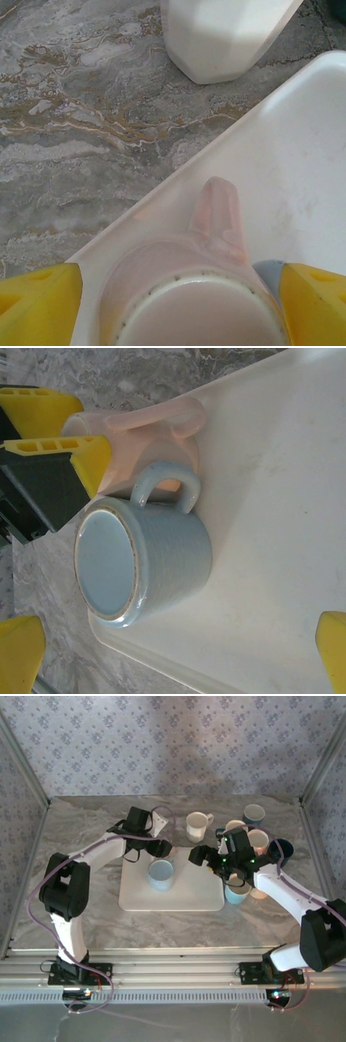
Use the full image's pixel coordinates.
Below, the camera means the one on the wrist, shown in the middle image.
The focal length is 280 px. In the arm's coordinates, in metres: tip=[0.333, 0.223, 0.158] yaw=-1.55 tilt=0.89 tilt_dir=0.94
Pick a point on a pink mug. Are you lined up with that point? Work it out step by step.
Pink mug: pixel (155, 427)
Going straight down, the gripper lands at: (320, 577)
Error right in the image ≈ -0.101 m
Error up in the image ≈ 0.118 m
Image right, in the arm's axes = (cos(yaw), sin(yaw)) = (cos(-1.55), sin(-1.55)) = (0.021, -1.000)
Image up, in the arm's axes = (-sin(yaw), cos(yaw)) = (1.000, 0.021)
Move = error right * image right + error up * image up = -0.101 * (0.021, -1.000) + 0.118 * (1.000, 0.021) = (0.116, 0.103) m
New position = tip + move = (0.333, 0.223) + (0.116, 0.103) = (0.449, 0.326) m
Distance to move = sqrt(0.116^2 + 0.103^2) = 0.155 m
Lined up (within 0.02 m)? 0.155 >= 0.02, so no
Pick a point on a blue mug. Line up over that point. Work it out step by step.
Blue mug: pixel (161, 557)
Going straight down, the gripper lands at: (320, 577)
Error right in the image ≈ -0.087 m
Error up in the image ≈ 0.016 m
Image right, in the arm's axes = (cos(yaw), sin(yaw)) = (cos(-1.55), sin(-1.55)) = (0.021, -1.000)
Image up, in the arm's axes = (-sin(yaw), cos(yaw)) = (1.000, 0.021)
Move = error right * image right + error up * image up = -0.087 * (0.021, -1.000) + 0.016 * (1.000, 0.021) = (0.014, 0.087) m
New position = tip + move = (0.333, 0.223) + (0.014, 0.087) = (0.347, 0.310) m
Distance to move = sqrt(0.014^2 + 0.087^2) = 0.088 m
Lined up before the move (within 0.02 m)? 0.088 >= 0.02, so no
